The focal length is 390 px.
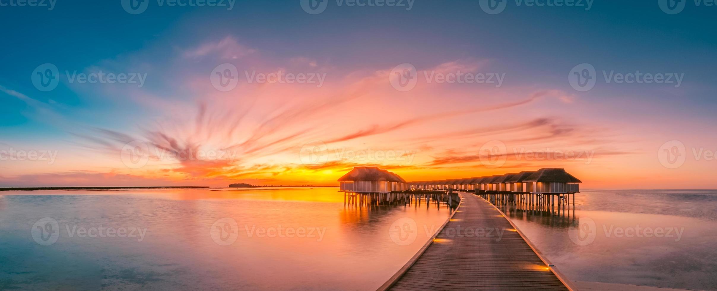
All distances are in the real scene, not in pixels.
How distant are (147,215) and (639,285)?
44.3 meters

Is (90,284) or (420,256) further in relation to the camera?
(90,284)

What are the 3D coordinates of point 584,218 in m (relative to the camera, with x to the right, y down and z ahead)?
(22.70, 7.35, 39.00)

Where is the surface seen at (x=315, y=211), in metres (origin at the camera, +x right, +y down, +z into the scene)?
(-5.45, 8.42, 49.31)

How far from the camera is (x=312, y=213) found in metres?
47.2

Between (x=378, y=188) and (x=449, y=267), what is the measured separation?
1573 inches

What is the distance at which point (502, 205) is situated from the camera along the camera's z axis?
55438 mm

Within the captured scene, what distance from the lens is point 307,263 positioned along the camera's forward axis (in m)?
17.5

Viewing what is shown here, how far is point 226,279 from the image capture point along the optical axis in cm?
1494

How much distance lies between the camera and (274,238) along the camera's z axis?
24.8m

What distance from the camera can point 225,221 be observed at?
117 feet

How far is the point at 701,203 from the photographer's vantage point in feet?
254

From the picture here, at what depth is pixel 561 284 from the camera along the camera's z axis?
9.18 m

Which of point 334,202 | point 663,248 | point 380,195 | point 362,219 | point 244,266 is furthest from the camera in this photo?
point 334,202

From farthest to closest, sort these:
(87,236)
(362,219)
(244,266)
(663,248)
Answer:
1. (362,219)
2. (87,236)
3. (663,248)
4. (244,266)

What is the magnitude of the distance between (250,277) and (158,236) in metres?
14.0

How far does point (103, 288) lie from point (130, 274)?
2.00m

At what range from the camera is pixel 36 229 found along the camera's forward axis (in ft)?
95.3

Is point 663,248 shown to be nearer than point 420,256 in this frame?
No

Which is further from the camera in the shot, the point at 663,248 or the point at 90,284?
the point at 663,248

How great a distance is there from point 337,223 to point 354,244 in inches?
446

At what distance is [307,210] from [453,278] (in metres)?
44.3

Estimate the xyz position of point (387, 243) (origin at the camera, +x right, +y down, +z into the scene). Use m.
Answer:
(1.65, 5.63, 22.20)
